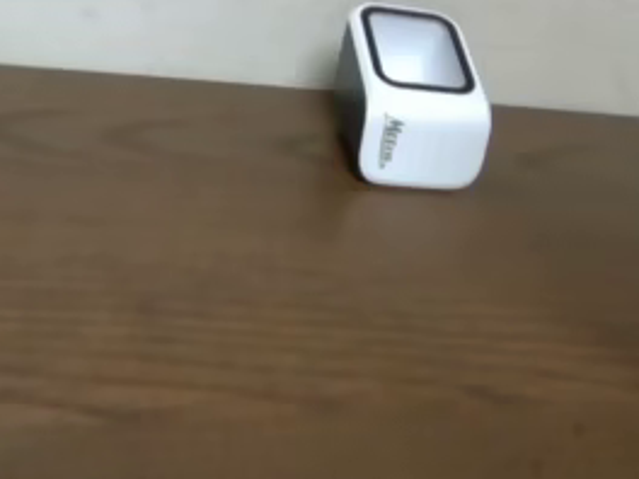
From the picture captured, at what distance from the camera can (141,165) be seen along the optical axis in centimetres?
49.2

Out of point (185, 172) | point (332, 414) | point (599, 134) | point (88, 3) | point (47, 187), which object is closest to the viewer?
point (332, 414)

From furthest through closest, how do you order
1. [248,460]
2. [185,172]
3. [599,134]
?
[599,134] → [185,172] → [248,460]

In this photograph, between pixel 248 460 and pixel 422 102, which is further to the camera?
pixel 422 102

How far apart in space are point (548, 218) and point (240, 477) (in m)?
0.317

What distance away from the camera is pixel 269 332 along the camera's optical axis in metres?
0.383

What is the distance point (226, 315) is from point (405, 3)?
34.5 centimetres

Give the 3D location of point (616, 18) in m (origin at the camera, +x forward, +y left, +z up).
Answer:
(0.673, -0.253, 0.190)

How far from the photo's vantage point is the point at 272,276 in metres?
0.422

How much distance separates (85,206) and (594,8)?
0.461 meters

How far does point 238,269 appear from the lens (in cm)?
42.2

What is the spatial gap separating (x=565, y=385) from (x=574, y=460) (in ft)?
0.164

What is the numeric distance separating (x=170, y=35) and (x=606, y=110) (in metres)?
0.403

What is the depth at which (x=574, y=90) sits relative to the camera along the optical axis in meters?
0.708

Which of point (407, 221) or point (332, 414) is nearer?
point (332, 414)

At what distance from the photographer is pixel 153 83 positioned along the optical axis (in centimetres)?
59.8

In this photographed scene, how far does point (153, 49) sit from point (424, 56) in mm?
209

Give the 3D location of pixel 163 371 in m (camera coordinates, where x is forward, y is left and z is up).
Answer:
(0.347, 0.069, -0.058)

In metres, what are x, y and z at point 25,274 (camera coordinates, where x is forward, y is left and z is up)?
(0.383, 0.145, -0.017)

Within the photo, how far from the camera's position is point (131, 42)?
1.926 ft

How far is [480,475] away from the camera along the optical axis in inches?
13.16

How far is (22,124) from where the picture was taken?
1.655 ft

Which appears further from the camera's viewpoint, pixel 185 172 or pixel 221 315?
pixel 185 172
